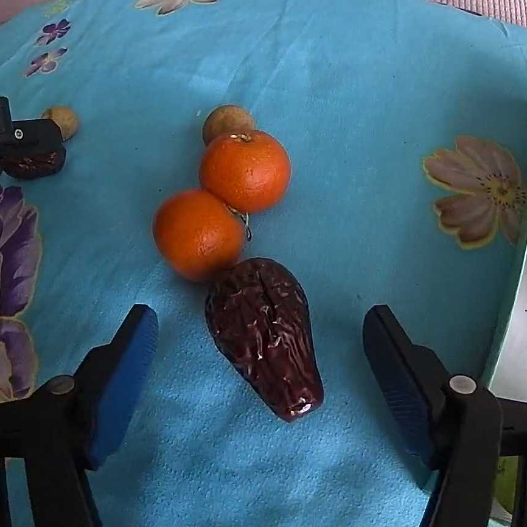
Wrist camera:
To push the dark red-brown wrinkled fruit located at (257, 313) toward the green fruit located at (507, 484), which side of the dark red-brown wrinkled fruit located at (257, 313) does my hand go on, left or right, from the camera's view? -> left
Which piece, right or left, would the small orange located at (199, 237) land in if the picture were sliced top to bottom at a point between the small orange located at (199, 237) and the green fruit located at (507, 484)? -> left
